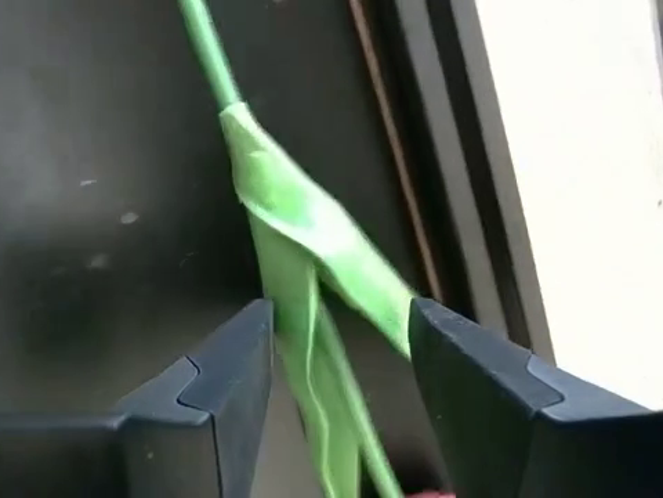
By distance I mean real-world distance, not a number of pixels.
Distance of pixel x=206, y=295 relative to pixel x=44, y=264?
That's roughly 4.0cm.
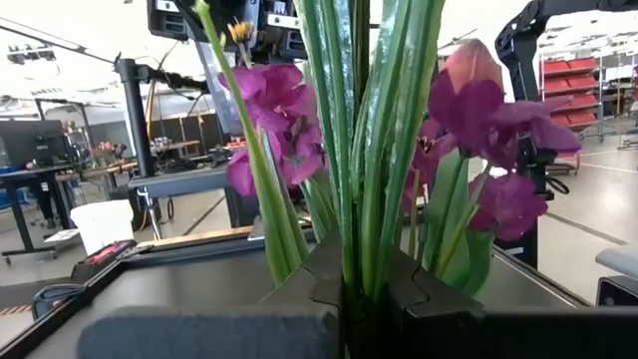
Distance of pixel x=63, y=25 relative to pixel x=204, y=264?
That's roughly 433.4cm.
